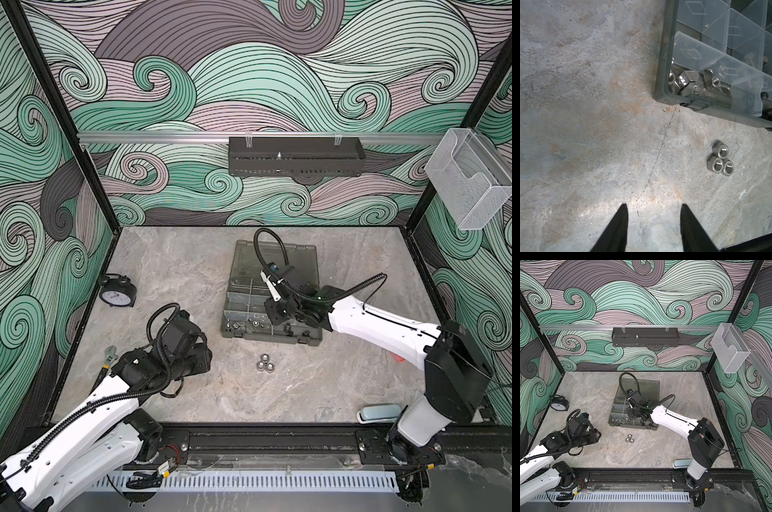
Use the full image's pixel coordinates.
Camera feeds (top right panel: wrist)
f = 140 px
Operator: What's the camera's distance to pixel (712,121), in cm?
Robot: 24.1 centimetres
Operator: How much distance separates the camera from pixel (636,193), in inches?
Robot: 7.6 inches
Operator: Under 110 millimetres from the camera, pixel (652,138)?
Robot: No
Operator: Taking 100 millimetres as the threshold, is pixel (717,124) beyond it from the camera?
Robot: Yes
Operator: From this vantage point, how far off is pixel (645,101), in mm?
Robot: 204 millimetres
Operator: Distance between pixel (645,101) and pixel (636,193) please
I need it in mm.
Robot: 121 millimetres
